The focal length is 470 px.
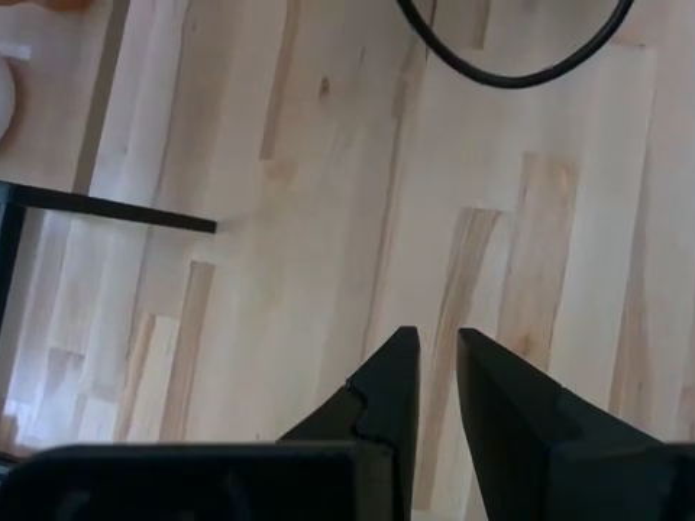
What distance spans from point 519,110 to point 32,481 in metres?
0.379

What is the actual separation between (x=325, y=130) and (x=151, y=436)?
301 millimetres

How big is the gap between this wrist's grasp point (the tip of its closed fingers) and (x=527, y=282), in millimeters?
261

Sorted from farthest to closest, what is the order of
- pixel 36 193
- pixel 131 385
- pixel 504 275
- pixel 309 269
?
pixel 131 385 → pixel 309 269 → pixel 504 275 → pixel 36 193

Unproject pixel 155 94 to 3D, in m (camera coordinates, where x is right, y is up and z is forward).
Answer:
(-0.174, 0.152, 0.449)

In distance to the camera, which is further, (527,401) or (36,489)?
(527,401)

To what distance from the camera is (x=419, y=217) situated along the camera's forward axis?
370 millimetres

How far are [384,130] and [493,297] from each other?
0.527ft

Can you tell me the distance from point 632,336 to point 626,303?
0.024 meters

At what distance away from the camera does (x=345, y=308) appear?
38.0cm

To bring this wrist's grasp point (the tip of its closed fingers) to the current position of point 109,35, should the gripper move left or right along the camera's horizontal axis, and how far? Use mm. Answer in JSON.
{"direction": "left", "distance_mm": 159}

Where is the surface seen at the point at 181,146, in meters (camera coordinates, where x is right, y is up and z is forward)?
(-0.147, 0.102, 0.436)

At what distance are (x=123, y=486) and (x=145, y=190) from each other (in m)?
0.444

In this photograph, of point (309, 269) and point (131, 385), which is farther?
point (131, 385)

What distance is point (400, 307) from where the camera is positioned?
0.368 meters

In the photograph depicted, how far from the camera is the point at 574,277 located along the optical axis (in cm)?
33.3

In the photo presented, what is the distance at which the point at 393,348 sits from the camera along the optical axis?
9.3 centimetres

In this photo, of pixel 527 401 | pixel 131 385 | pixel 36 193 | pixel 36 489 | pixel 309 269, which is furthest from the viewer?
pixel 131 385

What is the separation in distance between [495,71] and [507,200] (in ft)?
0.344

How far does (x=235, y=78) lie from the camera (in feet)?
1.403

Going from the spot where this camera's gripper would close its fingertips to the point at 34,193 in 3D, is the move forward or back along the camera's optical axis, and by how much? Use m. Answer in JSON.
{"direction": "forward", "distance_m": 0.148}

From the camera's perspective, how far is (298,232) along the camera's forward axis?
0.398 meters

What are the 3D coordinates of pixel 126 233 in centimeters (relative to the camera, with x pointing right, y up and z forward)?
(-19.8, 2.4, 44.4)

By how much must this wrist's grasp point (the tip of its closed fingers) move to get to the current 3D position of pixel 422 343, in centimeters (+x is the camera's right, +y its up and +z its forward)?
(3.7, -4.5, 25.2)

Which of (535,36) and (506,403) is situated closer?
(506,403)

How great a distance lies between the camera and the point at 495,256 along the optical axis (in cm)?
35.0

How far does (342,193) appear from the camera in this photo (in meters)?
0.390
